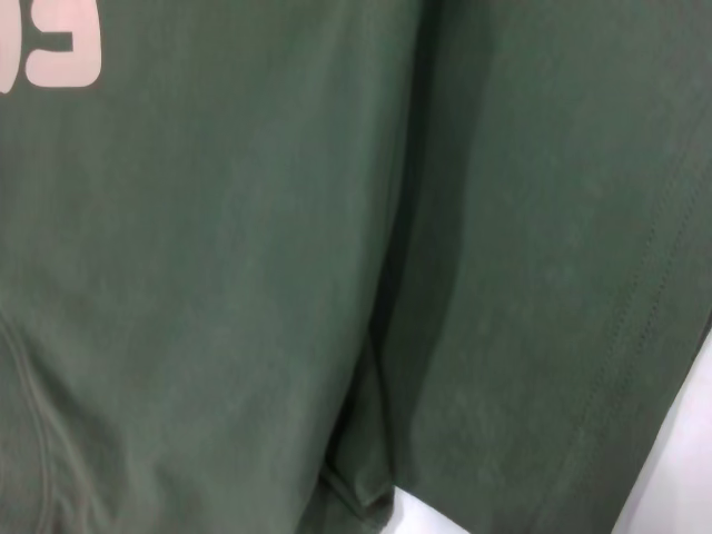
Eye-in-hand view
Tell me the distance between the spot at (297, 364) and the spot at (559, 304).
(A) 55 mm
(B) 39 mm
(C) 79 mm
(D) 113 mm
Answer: (C)
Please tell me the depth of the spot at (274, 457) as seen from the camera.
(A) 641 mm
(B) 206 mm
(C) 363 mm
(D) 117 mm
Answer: (B)
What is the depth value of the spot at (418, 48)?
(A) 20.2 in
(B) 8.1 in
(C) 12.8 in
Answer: (B)
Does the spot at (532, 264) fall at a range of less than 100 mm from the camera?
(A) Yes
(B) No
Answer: (B)
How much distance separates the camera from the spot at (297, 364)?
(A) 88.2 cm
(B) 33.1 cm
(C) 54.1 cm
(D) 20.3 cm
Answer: (D)
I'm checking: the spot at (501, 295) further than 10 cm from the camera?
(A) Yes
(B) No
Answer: (A)
